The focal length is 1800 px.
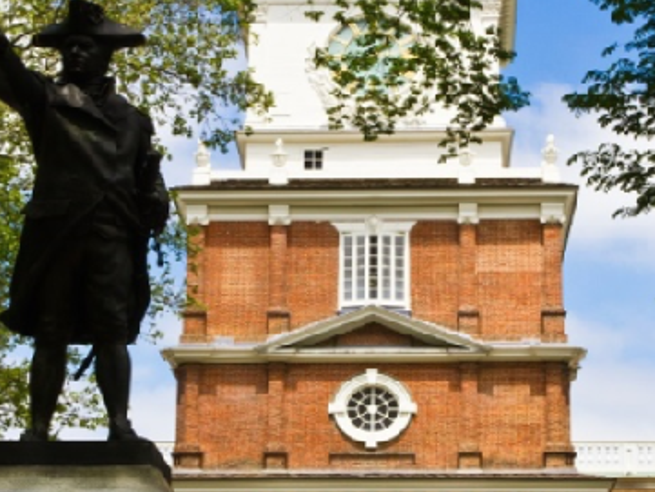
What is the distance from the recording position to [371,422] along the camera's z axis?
3646cm

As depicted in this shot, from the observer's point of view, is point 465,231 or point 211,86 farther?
point 465,231

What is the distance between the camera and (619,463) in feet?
137

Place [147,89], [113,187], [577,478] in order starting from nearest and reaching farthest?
[113,187] < [147,89] < [577,478]

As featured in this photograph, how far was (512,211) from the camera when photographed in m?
37.4

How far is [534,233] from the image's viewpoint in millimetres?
37336

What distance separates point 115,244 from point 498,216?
28.7 m

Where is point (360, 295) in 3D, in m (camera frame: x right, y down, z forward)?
(0.67, 1.01, 37.24)

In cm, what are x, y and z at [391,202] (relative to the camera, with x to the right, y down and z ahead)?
(132, -90, 3736)

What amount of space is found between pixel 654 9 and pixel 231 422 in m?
21.3

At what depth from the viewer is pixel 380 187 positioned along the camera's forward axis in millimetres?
37228

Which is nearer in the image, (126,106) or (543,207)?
(126,106)

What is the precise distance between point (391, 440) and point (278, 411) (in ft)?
7.74

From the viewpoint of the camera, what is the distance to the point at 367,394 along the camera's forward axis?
120 feet

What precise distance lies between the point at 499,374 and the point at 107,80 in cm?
2762

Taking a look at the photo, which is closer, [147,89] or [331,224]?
[147,89]

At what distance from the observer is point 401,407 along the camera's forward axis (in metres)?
36.4

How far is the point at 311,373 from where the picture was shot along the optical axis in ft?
121

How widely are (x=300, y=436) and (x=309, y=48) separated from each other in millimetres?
8677

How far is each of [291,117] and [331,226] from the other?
297cm

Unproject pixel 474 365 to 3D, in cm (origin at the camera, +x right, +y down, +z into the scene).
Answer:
(297, 242, 3651)

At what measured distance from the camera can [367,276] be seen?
37.3 meters

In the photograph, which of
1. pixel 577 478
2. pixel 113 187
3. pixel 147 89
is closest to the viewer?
pixel 113 187
